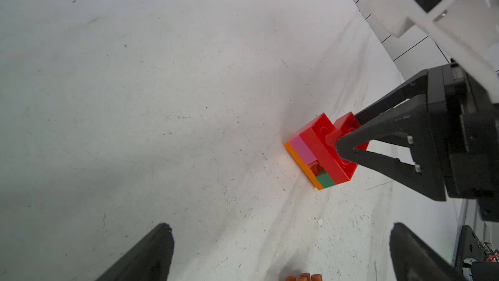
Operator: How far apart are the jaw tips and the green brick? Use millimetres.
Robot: 145 mm
